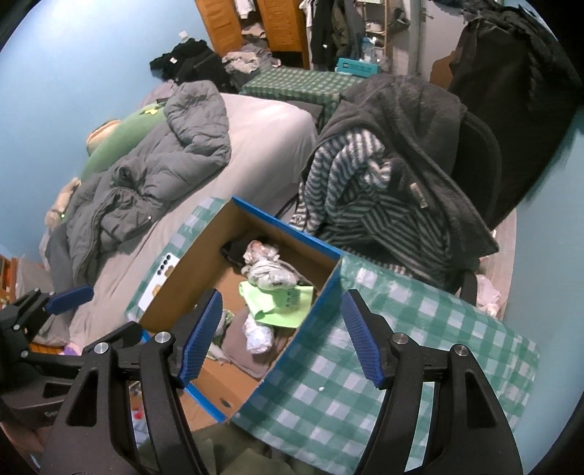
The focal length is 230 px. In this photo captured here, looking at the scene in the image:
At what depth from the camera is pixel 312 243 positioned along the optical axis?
33.6cm

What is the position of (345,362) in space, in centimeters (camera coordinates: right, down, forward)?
(10.7, 21.6, 33.3)

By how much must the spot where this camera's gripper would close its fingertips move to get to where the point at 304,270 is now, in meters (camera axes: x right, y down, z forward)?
(0.040, 0.028, 0.289)

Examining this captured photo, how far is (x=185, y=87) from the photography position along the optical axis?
990mm

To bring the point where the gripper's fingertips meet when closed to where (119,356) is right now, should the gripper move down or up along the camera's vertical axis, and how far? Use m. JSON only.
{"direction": "down", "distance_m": 0.017}

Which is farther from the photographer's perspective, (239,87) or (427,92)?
(239,87)

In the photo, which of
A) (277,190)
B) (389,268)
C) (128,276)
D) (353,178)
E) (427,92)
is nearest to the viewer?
(427,92)

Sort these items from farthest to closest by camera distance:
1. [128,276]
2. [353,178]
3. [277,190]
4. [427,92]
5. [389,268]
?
[277,190] → [128,276] → [389,268] → [353,178] → [427,92]

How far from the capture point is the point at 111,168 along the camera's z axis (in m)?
1.052

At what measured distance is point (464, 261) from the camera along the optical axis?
408mm

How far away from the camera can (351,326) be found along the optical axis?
0.112 metres

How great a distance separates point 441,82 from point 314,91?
1.803 meters

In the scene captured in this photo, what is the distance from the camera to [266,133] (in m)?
1.022

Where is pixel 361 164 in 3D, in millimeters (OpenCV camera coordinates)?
(161, -147, 427)

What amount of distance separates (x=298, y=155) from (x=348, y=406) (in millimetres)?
1115

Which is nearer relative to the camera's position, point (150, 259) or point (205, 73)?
point (150, 259)

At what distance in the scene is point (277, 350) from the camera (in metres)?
0.341

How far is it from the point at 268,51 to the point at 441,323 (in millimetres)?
2390

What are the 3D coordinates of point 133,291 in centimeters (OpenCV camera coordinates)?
(-62.3, 22.8, 76.8)

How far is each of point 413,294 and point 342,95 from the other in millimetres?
443

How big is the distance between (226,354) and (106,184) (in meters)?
1.218

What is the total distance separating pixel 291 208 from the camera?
2.042 ft

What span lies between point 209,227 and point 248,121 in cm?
93.8

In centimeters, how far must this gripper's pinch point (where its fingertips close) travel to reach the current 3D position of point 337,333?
28.2

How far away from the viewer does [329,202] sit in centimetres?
52.8

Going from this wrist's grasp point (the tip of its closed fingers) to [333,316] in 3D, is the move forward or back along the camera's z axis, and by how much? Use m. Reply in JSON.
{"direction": "forward", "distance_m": 0.246}

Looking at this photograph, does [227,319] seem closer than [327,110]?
Yes
